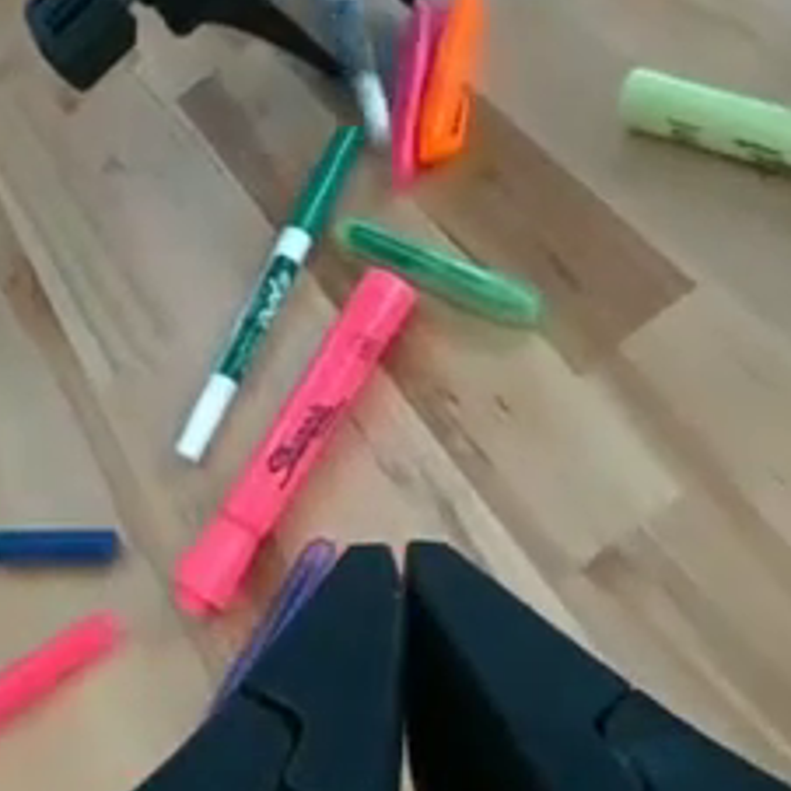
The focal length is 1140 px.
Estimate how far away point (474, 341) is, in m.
0.355
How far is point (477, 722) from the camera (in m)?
0.074
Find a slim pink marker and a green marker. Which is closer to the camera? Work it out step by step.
Slim pink marker: at (376, 309), depth ≈ 35.9 cm
Green marker: at (330, 176), depth ≈ 40.7 cm
Depths: 35.9 < 40.7
Closer to the camera: slim pink marker
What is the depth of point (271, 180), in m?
0.431
